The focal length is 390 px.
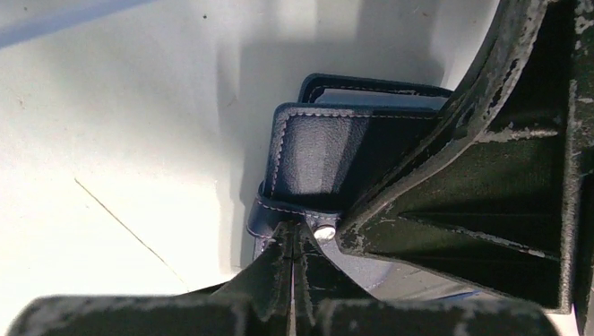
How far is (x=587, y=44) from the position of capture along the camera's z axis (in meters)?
0.072

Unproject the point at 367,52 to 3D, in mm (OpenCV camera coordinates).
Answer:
(25, -40, 136)

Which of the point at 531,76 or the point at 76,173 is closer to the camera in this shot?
the point at 531,76

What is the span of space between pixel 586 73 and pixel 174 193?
0.125 metres

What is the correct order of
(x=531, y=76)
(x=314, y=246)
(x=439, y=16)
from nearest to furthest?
(x=531, y=76) < (x=314, y=246) < (x=439, y=16)

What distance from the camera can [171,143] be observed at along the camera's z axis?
5.15 inches

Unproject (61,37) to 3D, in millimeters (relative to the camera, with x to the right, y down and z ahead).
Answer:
(-62, -34, 102)

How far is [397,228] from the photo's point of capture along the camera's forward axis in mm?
139

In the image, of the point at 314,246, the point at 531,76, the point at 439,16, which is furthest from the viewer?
the point at 439,16

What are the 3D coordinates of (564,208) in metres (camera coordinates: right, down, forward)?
(0.064, 0.010, 0.090)

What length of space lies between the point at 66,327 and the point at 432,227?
0.115m

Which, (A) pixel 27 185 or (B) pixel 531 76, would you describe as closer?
(B) pixel 531 76

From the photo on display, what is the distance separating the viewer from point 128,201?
13.8cm

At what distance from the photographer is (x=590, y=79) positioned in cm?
7.5

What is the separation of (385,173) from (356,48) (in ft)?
0.147

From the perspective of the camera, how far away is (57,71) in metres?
0.107

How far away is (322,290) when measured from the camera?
83 millimetres

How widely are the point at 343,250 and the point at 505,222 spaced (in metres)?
0.063

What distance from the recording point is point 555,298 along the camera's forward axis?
0.109 metres

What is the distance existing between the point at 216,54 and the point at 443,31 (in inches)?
3.26

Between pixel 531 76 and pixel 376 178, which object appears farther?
pixel 376 178

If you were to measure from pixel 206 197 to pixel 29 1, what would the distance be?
0.080 m

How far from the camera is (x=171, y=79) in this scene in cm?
11.9
